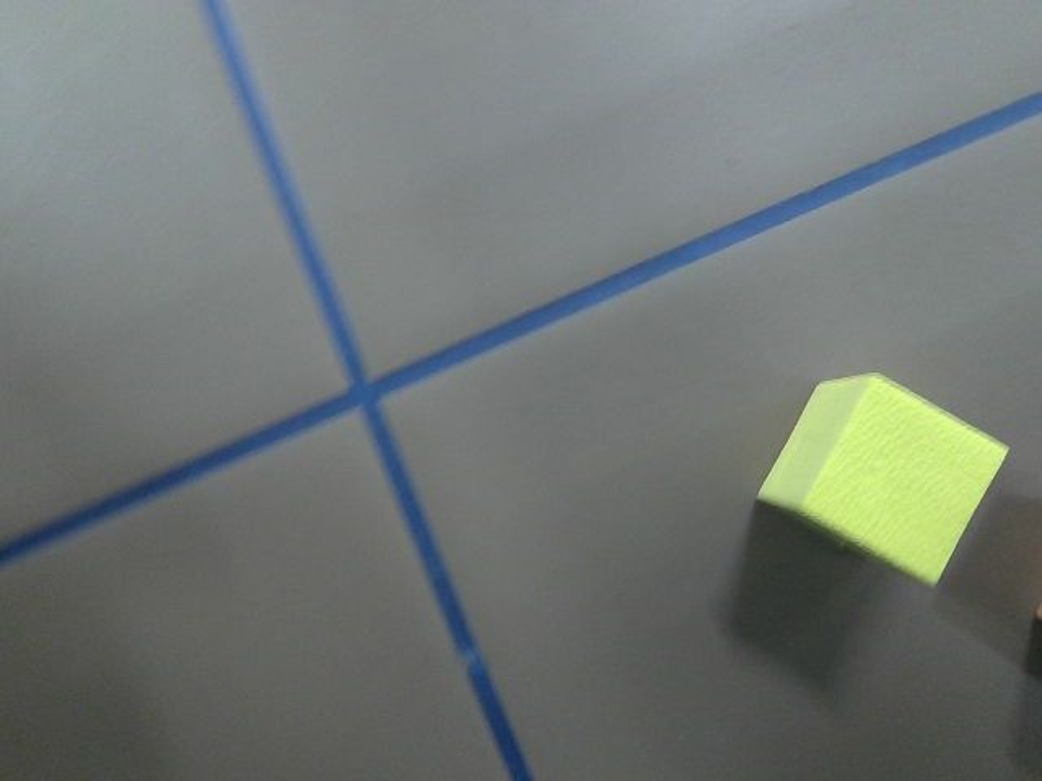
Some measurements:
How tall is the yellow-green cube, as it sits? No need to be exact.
6 centimetres
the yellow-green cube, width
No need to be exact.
8 centimetres
